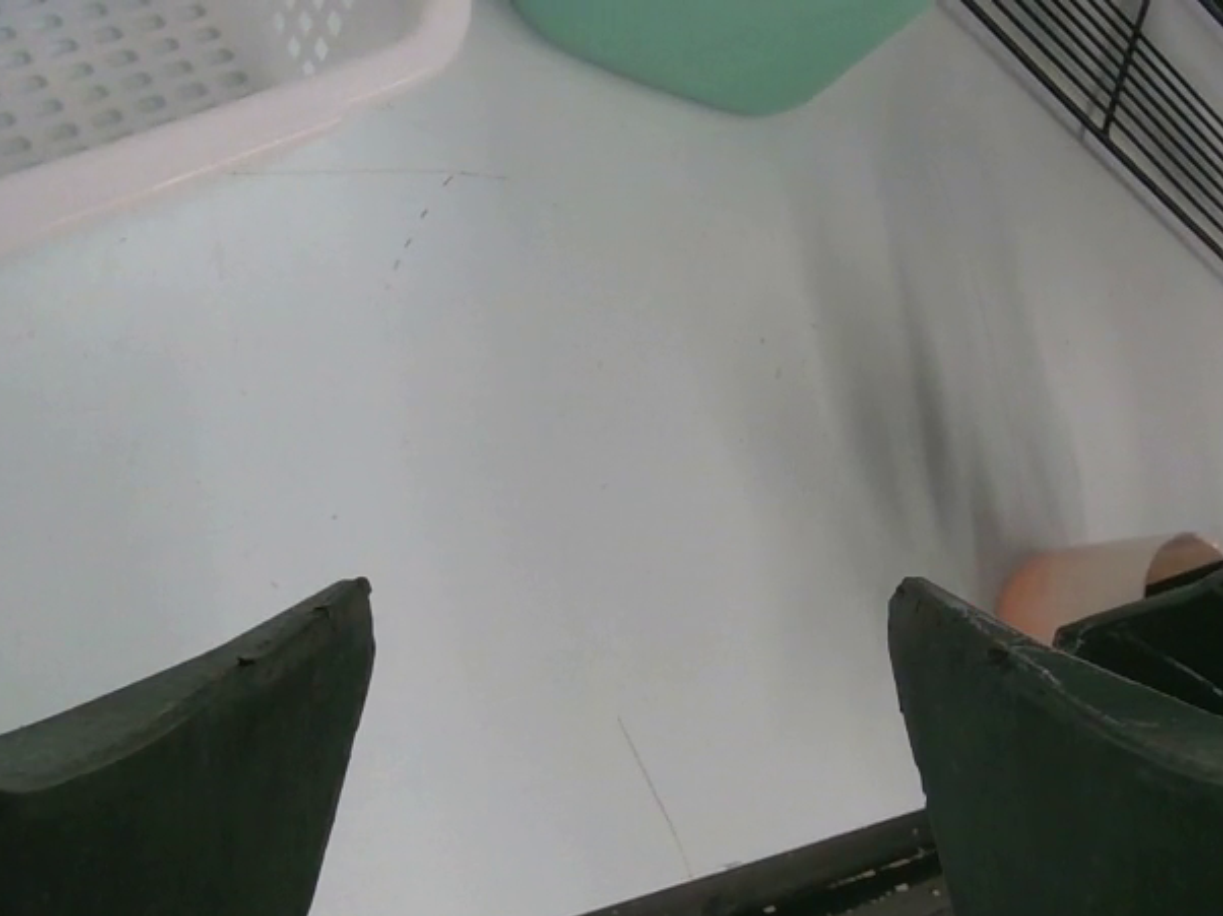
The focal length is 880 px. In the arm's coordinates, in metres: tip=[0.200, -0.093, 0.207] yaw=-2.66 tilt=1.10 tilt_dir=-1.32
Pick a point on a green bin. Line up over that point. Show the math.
Green bin: at (710, 41)
Where the gripper would land: (414, 626)
Error right in the picture ≈ 0.109 m
Error up in the picture ≈ 0.253 m
Picture right, in the arm's axes = (cos(yaw), sin(yaw)) = (cos(-2.66), sin(-2.66)) = (-0.886, -0.463)
Picture up, in the arm's axes = (-sin(yaw), cos(yaw)) = (0.463, -0.886)
Move = error right * picture right + error up * picture up = 0.109 * (-0.886, -0.463) + 0.253 * (0.463, -0.886) = (0.021, -0.275) m
New position = tip + move = (0.200, -0.093) + (0.021, -0.275) = (0.221, -0.368) m
Length of the move = sqrt(0.021^2 + (-0.275)^2) = 0.276 m
Already lined up (within 0.02 m)? 0.276 >= 0.02, so no
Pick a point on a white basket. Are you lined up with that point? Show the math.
White basket: at (80, 122)
Where the gripper would land: (414, 626)
Error right in the picture ≈ -0.126 m
Error up in the picture ≈ 0.175 m
Picture right, in the arm's axes = (cos(yaw), sin(yaw)) = (cos(-2.66), sin(-2.66)) = (-0.886, -0.463)
Picture up, in the arm's axes = (-sin(yaw), cos(yaw)) = (0.463, -0.886)
Move = error right * picture right + error up * picture up = -0.126 * (-0.886, -0.463) + 0.175 * (0.463, -0.886) = (0.193, -0.097) m
New position = tip + move = (0.200, -0.093) + (0.193, -0.097) = (0.393, -0.190) m
Length of the move = sqrt(0.193^2 + (-0.097)^2) = 0.216 m
Lined up (within 0.02 m)? 0.216 >= 0.02, so no
